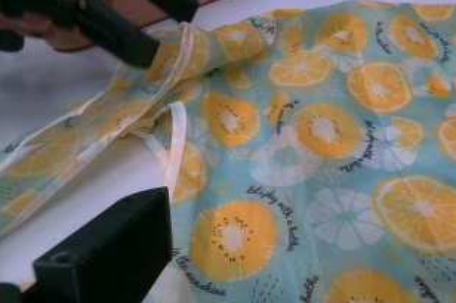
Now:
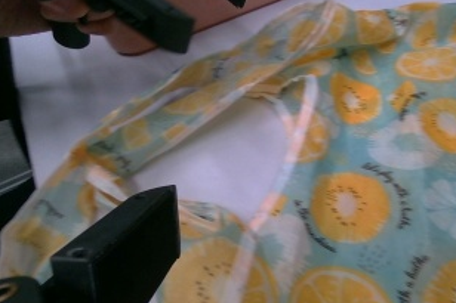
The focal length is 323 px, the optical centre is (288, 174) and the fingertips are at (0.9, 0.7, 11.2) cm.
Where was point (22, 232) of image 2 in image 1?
out of view
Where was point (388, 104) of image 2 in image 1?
[265, 118]
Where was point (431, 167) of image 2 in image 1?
[312, 178]
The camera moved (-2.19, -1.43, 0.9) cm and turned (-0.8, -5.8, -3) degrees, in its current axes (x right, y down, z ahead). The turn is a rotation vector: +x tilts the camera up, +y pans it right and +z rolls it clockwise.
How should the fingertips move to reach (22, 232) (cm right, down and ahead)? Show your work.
In image 1: out of view, so can't triangulate
Depth ≈ 17.4 cm
Right of the camera ≈ -14.5 cm
Down from the camera ≈ 3.2 cm
From the fingertips = (right, down, depth) − fingertips = (-14.5, 3.2, 17.4) − (0.9, 0.7, 11.2) = (-15.4, 2.5, 6.2) cm
Would the fingertips close on that exact spot? no
